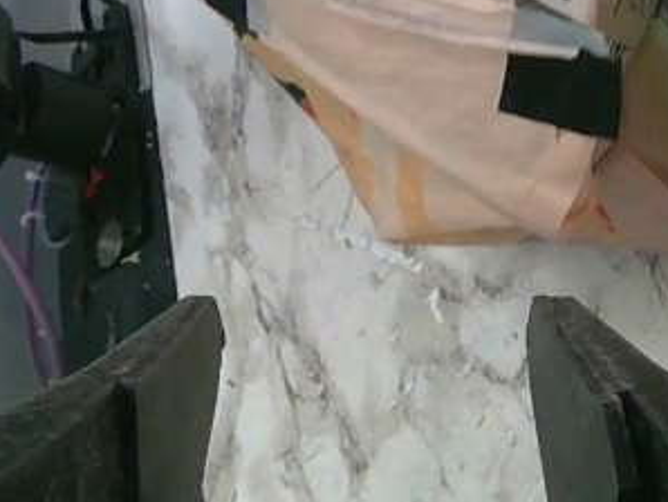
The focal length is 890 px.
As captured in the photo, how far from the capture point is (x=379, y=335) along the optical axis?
1.278 feet

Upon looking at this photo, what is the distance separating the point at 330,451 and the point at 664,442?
325 mm

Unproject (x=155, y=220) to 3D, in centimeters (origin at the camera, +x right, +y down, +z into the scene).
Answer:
(-10.8, -1.9, 55.4)

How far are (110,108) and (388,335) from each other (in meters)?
0.297

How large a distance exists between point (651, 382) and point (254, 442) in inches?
14.05

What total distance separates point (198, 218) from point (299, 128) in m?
0.092

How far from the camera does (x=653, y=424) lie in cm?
8.8

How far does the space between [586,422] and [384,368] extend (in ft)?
0.914

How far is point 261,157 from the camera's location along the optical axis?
48.1 centimetres

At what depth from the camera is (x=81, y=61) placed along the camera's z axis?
65.4cm

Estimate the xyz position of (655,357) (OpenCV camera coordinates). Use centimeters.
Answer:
(10.8, 3.6, 29.0)

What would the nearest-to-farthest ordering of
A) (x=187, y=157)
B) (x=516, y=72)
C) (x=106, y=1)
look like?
(x=516, y=72)
(x=187, y=157)
(x=106, y=1)

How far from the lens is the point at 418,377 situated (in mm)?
368

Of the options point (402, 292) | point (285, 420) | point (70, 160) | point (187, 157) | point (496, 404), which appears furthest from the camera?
point (70, 160)

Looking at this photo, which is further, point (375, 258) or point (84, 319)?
point (84, 319)

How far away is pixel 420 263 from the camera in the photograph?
0.379 meters

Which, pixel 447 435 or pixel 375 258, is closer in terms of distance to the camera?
pixel 447 435

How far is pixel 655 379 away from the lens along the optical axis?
102mm

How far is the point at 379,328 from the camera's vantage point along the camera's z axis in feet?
1.281

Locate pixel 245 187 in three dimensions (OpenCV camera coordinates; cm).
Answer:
(-4.7, -3.5, 48.7)

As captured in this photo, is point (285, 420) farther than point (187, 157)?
No

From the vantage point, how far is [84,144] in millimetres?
581

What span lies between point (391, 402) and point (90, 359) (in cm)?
26.2
